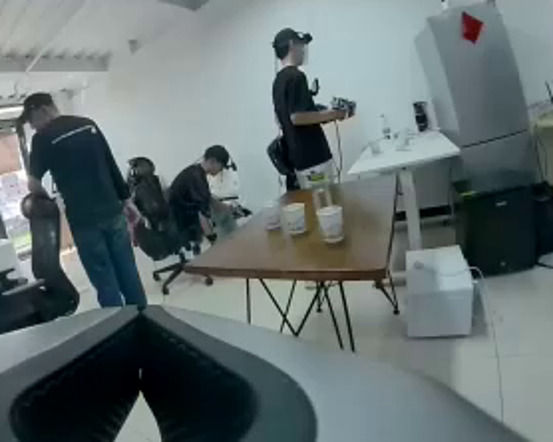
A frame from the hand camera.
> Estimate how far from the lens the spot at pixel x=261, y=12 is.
264.5 centimetres
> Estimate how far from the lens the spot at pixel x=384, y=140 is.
254.5 centimetres
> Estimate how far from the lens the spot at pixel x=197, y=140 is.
339.8 centimetres
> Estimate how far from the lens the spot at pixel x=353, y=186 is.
157.0 centimetres
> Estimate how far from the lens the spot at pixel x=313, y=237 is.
102.4 centimetres
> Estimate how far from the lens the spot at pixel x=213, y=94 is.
314.2 centimetres
